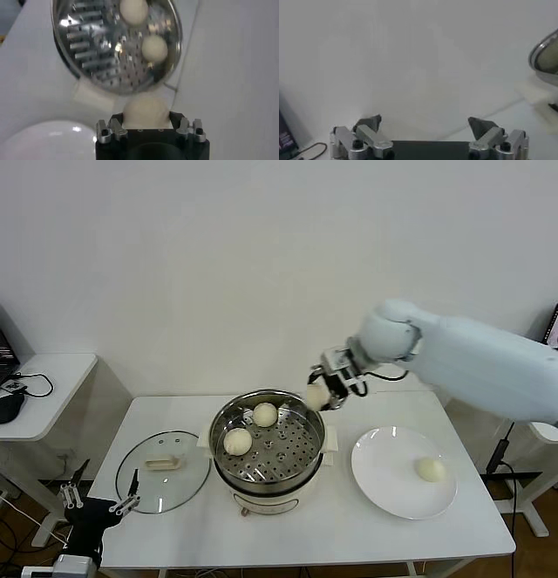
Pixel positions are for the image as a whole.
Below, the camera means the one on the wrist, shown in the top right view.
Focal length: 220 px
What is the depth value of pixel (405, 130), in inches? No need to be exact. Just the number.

30

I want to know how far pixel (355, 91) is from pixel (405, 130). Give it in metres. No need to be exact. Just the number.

0.21

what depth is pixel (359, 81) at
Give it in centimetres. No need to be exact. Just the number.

74

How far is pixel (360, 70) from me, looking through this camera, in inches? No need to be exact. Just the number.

29

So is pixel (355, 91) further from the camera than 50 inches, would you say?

nope

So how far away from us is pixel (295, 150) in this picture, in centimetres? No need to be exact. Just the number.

77

